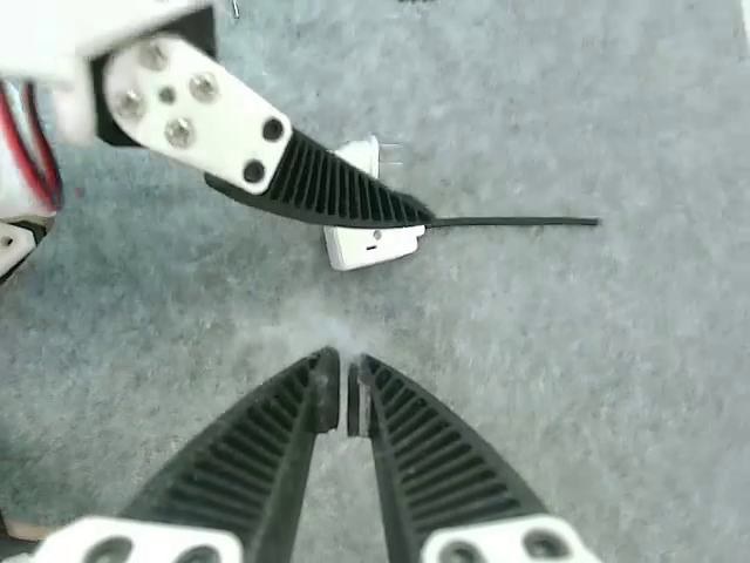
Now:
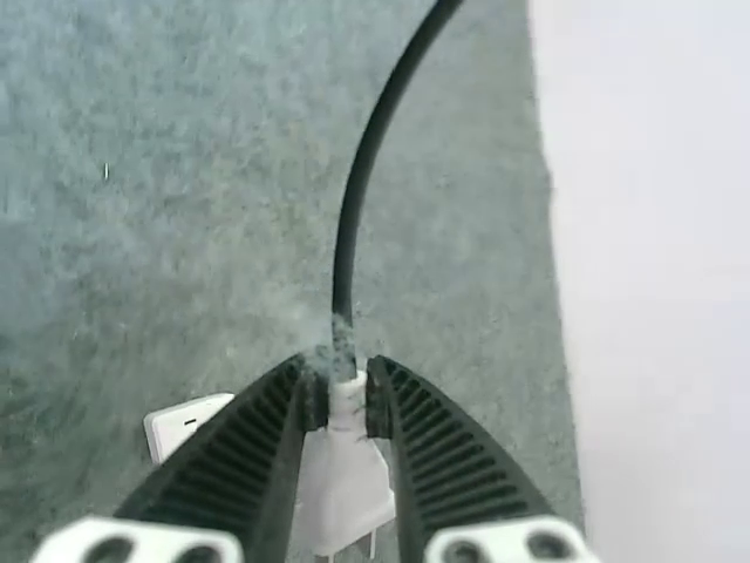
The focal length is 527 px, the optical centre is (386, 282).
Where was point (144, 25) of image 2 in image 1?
out of view
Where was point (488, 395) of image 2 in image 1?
[668, 210]
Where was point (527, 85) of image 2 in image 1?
out of view
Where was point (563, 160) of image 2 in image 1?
out of view
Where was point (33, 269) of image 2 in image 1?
hidden
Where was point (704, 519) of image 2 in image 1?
out of view
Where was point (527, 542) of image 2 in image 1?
on the gripper
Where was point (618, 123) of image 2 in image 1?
out of view
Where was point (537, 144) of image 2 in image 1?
out of view
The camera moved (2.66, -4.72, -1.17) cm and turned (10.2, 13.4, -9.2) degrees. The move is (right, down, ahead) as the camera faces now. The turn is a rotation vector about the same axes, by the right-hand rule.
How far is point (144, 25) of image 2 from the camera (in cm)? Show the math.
In image 1: out of view, so can't triangulate
Depth by eye: about 31.8 cm
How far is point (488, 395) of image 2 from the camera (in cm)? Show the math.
In image 1: (668, 210)
Lens distortion: small
Without the rotation = (668, 210) rotated by (-10.2, -13.4, 9.2) degrees = (525, 339)
Shift in y = 339 - 395 = -56 px
Pixels from centre = 339 - 282 = 57 px
Depth = (focal length * move down - pixels from centre * move ahead) / shift = (527 * (-4.72) - 57 * (-1.17)) / (-56) = (-2487.44 - (-66.69)) / (-56) = -2420.75 / (-56) = 43.2 cm
